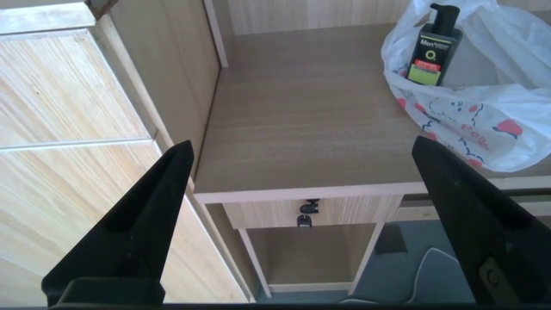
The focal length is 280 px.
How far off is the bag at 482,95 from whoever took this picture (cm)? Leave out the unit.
34.1
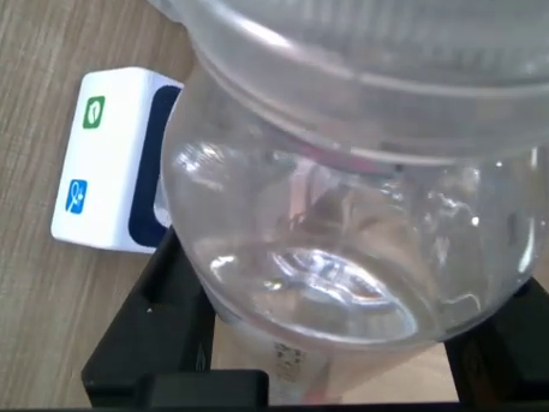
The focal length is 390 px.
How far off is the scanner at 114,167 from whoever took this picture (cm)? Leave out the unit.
20.1
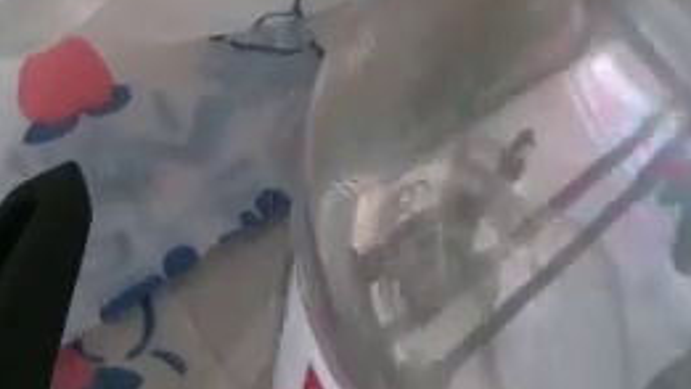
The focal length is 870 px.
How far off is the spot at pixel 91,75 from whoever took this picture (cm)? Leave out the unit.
17.8
